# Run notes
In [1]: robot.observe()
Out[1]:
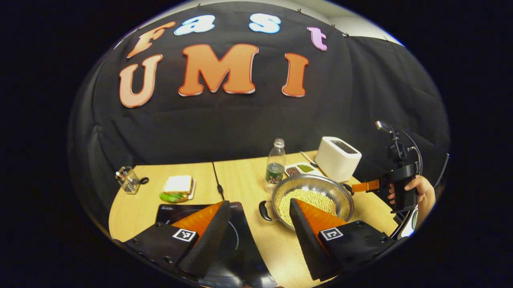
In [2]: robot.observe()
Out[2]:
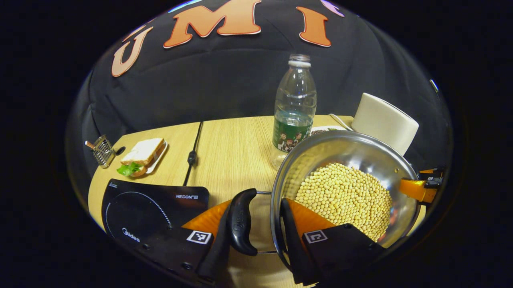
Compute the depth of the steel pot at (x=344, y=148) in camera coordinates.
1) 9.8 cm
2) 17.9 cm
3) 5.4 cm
2) 17.9 cm
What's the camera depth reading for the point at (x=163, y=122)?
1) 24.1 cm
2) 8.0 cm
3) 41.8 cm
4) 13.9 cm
3) 41.8 cm
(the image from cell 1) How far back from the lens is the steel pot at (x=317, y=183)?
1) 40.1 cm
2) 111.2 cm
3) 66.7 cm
1) 40.1 cm
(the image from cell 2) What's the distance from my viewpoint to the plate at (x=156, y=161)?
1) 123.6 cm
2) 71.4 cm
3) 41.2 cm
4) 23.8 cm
4) 23.8 cm
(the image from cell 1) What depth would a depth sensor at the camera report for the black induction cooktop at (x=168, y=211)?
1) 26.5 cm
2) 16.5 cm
1) 26.5 cm
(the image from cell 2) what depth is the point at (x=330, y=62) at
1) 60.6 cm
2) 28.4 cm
2) 28.4 cm
